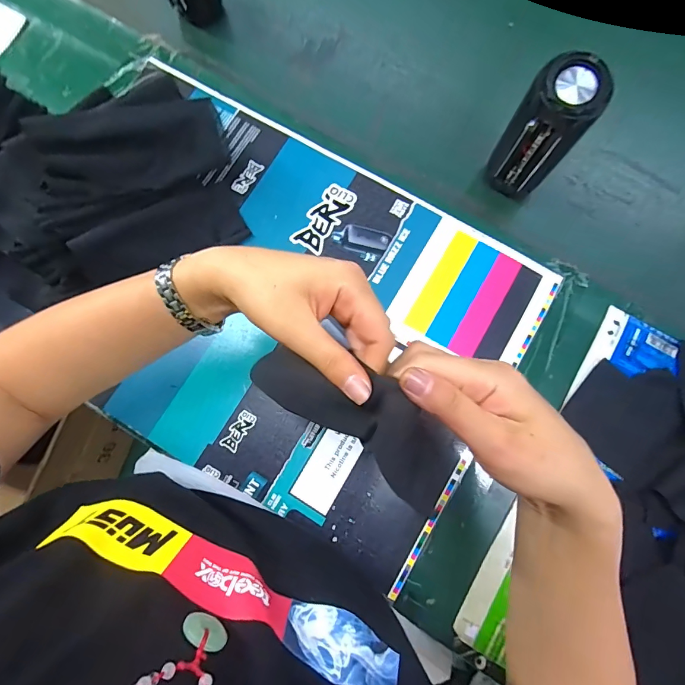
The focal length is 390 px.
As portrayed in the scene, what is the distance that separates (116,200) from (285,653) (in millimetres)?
395

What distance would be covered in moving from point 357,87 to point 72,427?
2.668ft

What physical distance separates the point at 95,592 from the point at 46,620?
0.067 feet

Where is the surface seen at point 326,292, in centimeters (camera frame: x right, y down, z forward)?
(-0.9, -2.9, 23.0)

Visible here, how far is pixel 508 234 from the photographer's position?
45.0 centimetres

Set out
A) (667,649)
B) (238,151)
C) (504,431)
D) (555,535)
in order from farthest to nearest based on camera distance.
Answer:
(238,151)
(667,649)
(555,535)
(504,431)

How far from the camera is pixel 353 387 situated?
0.225m

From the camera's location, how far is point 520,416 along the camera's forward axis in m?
0.210

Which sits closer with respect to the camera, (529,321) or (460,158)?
(529,321)

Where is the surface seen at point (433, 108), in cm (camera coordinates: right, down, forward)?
(11.1, -28.6, 47.9)

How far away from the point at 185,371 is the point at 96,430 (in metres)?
0.551

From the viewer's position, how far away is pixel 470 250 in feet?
1.419

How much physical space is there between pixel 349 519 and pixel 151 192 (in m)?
0.381

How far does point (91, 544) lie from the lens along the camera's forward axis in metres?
0.202

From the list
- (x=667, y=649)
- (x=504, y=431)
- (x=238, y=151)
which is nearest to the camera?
(x=504, y=431)

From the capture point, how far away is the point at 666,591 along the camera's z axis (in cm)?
35.1

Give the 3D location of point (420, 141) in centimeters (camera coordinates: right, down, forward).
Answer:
(9.4, -24.1, 47.0)

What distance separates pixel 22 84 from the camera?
47.0cm

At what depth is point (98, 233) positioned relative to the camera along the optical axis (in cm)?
37.3

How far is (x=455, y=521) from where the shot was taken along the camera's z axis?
1.267 ft

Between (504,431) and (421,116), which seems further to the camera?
(421,116)

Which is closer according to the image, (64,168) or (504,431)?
(504,431)

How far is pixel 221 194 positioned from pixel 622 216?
1.517 ft
